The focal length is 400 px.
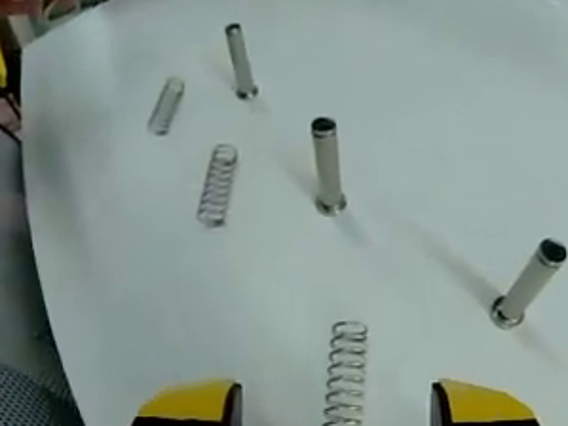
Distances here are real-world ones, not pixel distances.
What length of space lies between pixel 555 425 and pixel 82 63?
50.6 cm

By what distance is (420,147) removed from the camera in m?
0.237

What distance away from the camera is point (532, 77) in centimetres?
27.2

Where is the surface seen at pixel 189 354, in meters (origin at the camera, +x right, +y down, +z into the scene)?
(-0.046, 0.066, 0.178)

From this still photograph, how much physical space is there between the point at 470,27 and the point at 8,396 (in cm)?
46.3

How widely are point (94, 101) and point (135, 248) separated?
0.187 m

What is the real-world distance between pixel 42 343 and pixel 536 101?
38.4 cm

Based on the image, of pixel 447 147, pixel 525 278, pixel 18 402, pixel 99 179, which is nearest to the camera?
pixel 525 278

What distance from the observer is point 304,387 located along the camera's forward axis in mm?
161

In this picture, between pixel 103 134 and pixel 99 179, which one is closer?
pixel 99 179

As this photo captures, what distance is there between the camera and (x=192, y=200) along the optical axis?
0.776ft

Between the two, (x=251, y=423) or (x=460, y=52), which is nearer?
(x=251, y=423)

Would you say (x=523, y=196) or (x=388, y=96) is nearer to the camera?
(x=523, y=196)

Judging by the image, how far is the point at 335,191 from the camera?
206 mm

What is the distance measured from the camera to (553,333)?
15.3 cm

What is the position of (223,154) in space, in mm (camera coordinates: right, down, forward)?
(-39, -37, 253)

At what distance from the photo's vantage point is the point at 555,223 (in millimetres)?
189

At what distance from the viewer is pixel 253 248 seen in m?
0.209

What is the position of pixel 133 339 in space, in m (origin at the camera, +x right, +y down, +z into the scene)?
(-0.076, 0.063, 0.185)

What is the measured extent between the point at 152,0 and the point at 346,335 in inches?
20.03

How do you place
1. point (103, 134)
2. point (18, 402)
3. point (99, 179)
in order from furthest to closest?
1. point (103, 134)
2. point (99, 179)
3. point (18, 402)

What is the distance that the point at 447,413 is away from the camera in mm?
82

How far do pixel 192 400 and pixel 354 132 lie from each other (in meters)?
0.202
